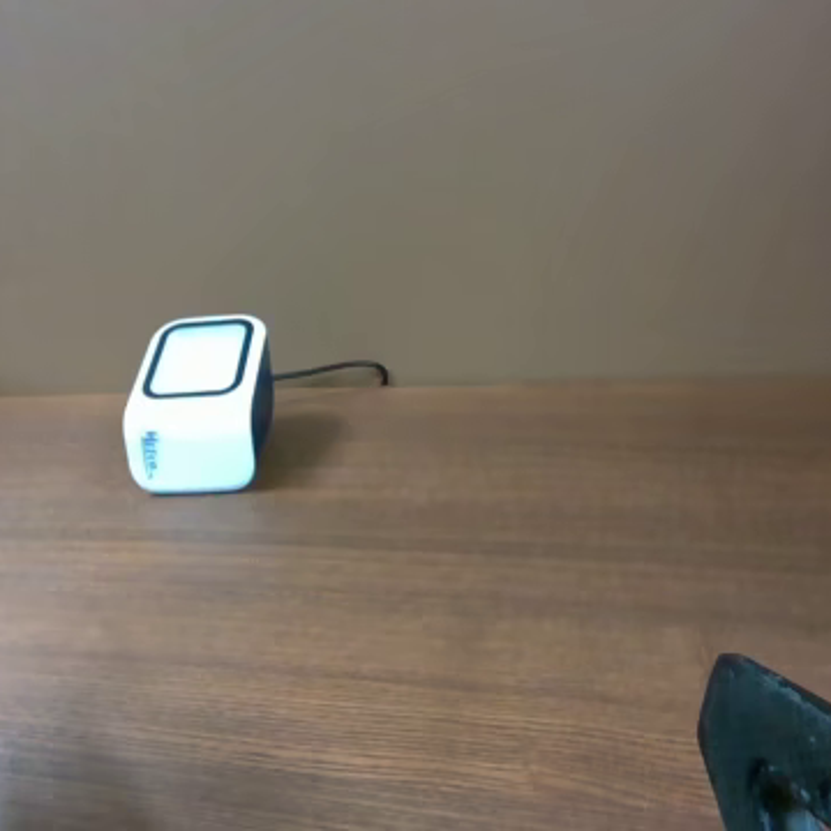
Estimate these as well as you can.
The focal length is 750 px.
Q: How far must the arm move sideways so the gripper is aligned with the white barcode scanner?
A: left 98 millimetres
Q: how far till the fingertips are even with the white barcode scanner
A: 377 millimetres
